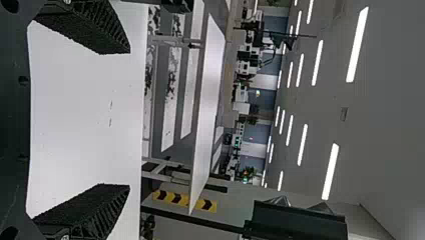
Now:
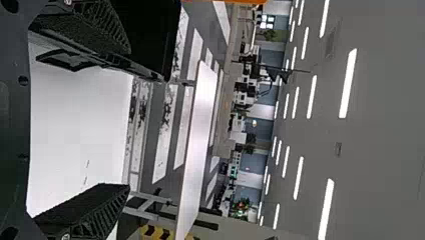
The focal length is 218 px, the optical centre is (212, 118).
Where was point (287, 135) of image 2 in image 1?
[290, 104]
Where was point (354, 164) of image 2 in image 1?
[360, 128]
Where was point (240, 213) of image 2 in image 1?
[244, 181]
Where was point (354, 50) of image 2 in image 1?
[365, 9]
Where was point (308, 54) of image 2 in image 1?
[314, 17]
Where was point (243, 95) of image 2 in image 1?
[245, 64]
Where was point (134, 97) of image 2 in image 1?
hidden
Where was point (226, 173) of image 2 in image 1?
[230, 143]
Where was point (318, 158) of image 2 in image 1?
[322, 124]
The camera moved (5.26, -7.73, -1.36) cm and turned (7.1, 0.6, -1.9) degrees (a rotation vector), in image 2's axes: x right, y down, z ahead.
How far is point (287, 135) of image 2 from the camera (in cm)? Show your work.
Match in image 1: (290, 104)
Lens distortion: small
Corrected for the turn = (290, 104) rotated by (-7.1, -0.6, 1.9) degrees = (287, 134)
Disparity in y = 134 - 135 = -1 px, too small to triangulate
Depth by eye ≈ 940.7 cm
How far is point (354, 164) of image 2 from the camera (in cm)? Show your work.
Match in image 1: (360, 128)
Lens distortion: small
Corrected for the turn = (360, 128) rotated by (-7.1, -0.6, 1.9) degrees = (358, 160)
Disparity in x = 358 - 354 = 4 px, too small to triangulate
Depth by eye ≈ 329.5 cm
